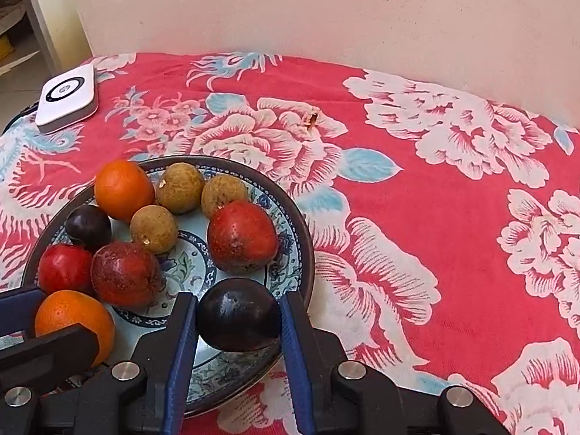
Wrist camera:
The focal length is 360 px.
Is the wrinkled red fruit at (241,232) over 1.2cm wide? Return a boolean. true
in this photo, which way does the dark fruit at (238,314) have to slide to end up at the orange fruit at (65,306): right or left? left
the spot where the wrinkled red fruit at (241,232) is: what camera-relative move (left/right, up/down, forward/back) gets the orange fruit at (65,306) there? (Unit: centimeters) right by 7cm, up by 3cm, forward by 2cm
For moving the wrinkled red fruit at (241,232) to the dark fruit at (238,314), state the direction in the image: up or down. down
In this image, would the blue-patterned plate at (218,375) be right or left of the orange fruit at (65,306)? right
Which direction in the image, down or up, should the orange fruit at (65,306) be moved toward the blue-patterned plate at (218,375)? down
